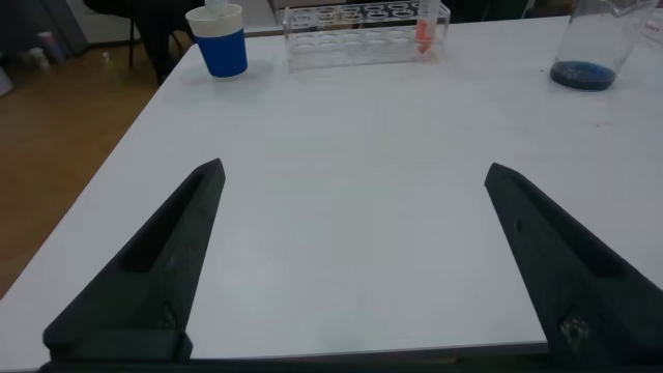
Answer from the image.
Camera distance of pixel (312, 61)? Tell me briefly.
From where the picture was taken, pixel (312, 61) is about 53cm away.
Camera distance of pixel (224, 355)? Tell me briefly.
From where the picture was taken, pixel (224, 355) is about 21cm away.
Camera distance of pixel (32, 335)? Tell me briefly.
From where the picture was taken, pixel (32, 335) is about 23cm away.
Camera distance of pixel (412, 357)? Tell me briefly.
From where the picture was taken, pixel (412, 357) is about 21cm away.
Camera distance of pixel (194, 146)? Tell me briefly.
From where the picture was taken, pixel (194, 146) is about 39cm away.
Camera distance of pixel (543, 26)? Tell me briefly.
From where the picture was taken, pixel (543, 26) is about 60cm away.
